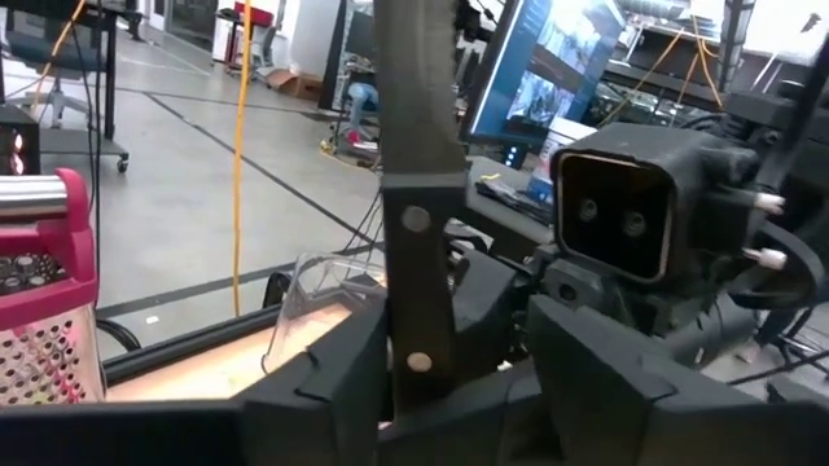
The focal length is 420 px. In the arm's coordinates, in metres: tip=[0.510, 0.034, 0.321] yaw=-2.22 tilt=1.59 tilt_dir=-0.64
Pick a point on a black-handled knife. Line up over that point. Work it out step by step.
Black-handled knife: pixel (421, 260)
Spot straight below the gripper: (450, 324)
Offset right in the image ≈ -0.014 m
Offset up in the image ≈ -0.009 m, after correcting for the viewing angle (in raw pixels, the point is above the landing spot)
Image right, in the arm's axes = (cos(yaw), sin(yaw)) = (cos(-2.22), sin(-2.22)) = (-0.605, -0.797)
Image up, in the arm's axes = (-sin(yaw), cos(yaw)) = (0.797, -0.605)
Move = offset right · image right + offset up · image up = -0.014 · (-0.605, -0.797) + (-0.009) · (0.797, -0.605) = (0.001, 0.017) m
Target = tip + move = (0.510, 0.034) + (0.001, 0.017) = (0.511, 0.051) m
Length of the move = √(0.001² + 0.017²) = 0.017 m
Lined up before moving (within 0.02 m)? 0.017 < 0.02, so yes
